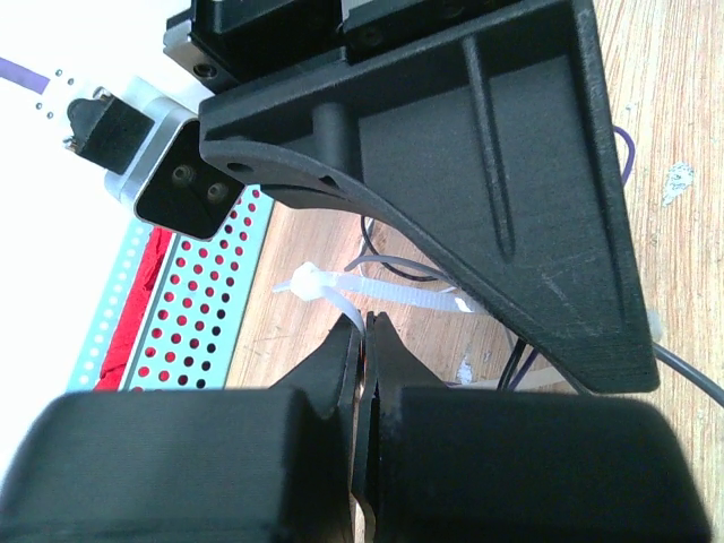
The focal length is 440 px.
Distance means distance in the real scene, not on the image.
Length of the straight line joining the spot at (242, 364) and the spot at (223, 290)? approximately 2.7 inches
I need the actual distance from the spot at (212, 448) to the spot at (431, 111), not the on-screen one. approximately 3.7 inches
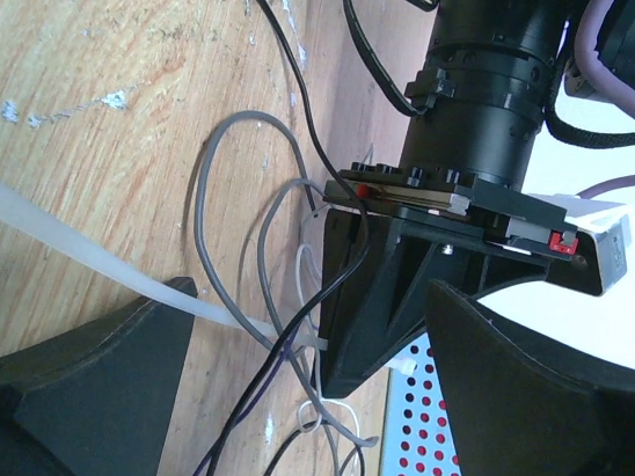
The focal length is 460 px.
Length of the straight line joining the spot at (205, 310) and the spot at (444, 207)? approximately 3.6 inches
I need the actual distance from the spot at (168, 454) to the spot at (24, 187), not the on-screen one. approximately 4.0 inches
